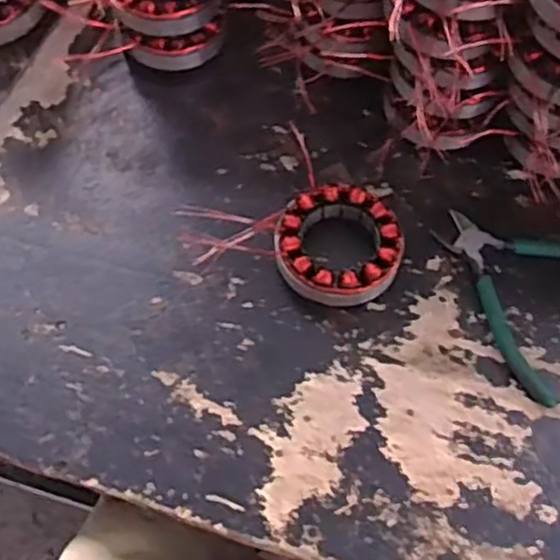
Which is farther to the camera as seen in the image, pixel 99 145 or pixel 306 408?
pixel 99 145

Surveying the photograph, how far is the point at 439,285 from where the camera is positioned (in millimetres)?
512

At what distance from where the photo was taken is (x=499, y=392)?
473mm

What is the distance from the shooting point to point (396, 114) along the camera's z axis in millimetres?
556

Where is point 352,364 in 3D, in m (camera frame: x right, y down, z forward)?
(0.049, 0.056, 0.485)

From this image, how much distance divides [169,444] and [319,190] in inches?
7.84

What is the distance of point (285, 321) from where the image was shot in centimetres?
50.0

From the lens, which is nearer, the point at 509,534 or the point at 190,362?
the point at 509,534

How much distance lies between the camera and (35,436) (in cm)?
46.7

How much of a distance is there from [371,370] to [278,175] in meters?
0.17

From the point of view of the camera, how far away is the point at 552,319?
500 millimetres

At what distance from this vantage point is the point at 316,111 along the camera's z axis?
57.0 centimetres

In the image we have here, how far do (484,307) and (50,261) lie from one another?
307mm

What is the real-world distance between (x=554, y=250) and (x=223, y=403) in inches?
10.38

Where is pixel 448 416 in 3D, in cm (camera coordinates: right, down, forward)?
(11.0, 8.9, 46.8)

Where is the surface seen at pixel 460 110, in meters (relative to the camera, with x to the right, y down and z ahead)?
(0.138, -0.130, 0.537)

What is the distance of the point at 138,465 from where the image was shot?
17.96 inches

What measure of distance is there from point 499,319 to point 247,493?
0.20 metres

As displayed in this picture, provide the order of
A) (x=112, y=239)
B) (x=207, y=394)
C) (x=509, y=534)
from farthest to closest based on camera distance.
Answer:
(x=112, y=239) > (x=207, y=394) > (x=509, y=534)

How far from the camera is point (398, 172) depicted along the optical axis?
55.3 centimetres

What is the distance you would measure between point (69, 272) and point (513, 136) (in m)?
0.35

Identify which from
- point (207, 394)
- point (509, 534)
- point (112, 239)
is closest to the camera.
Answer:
point (509, 534)

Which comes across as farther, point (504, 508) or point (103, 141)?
point (103, 141)
